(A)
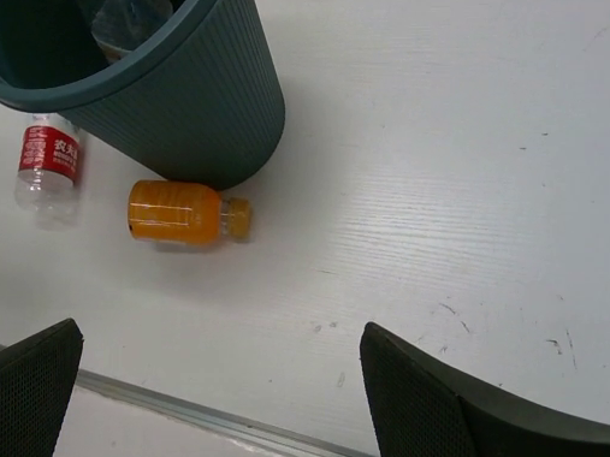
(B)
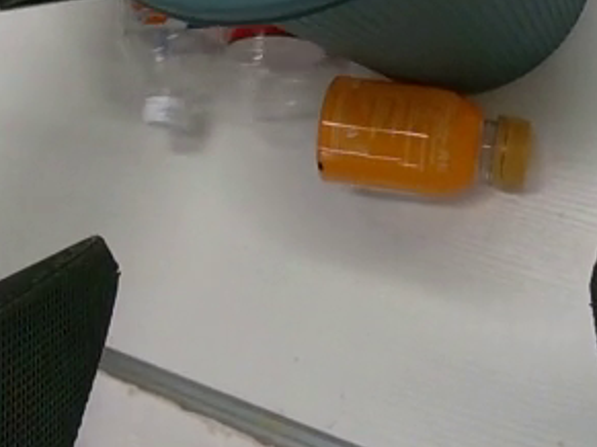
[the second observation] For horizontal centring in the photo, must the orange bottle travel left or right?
Left.
